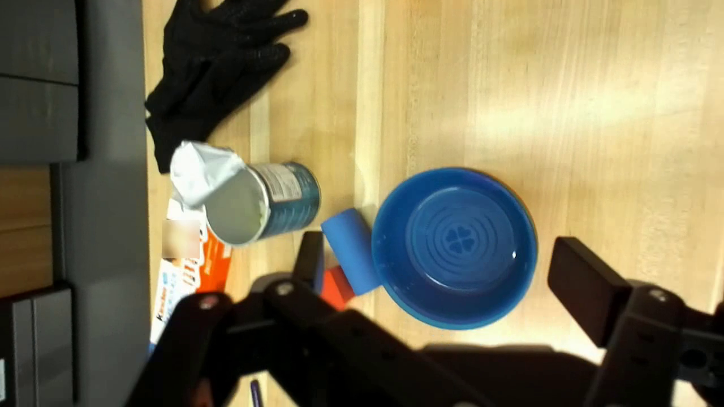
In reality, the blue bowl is 12.1 cm wide.
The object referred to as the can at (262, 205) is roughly 11.0 cm long.
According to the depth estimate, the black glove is 41.1 cm from the camera.
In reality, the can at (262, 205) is 6.5 cm wide.
